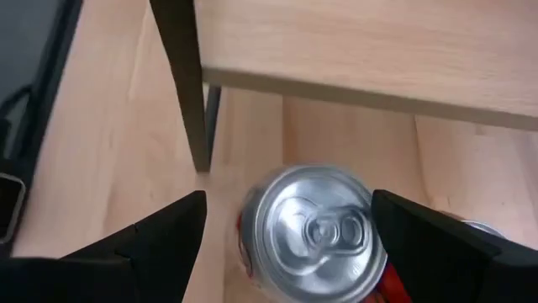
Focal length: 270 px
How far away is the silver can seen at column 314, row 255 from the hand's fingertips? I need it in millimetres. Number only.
24
